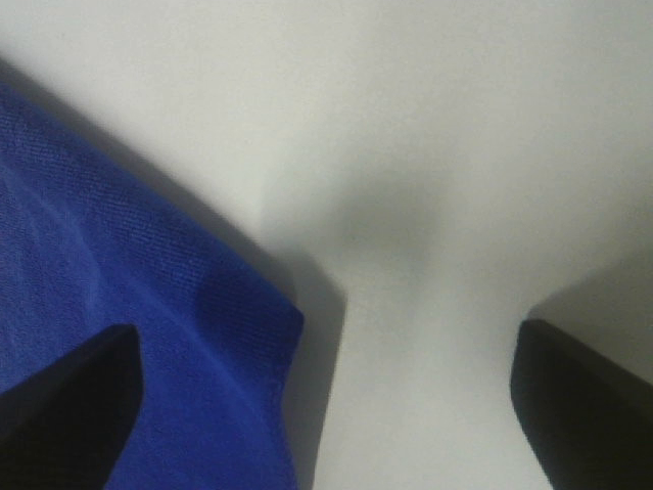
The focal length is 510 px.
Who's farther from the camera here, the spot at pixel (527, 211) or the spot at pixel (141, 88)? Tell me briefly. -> The spot at pixel (141, 88) is the farther one.
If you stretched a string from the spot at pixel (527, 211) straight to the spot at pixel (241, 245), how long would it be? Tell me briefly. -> ~8.2 centimeters
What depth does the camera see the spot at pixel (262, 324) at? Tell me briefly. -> Approximately 13.9 centimeters.
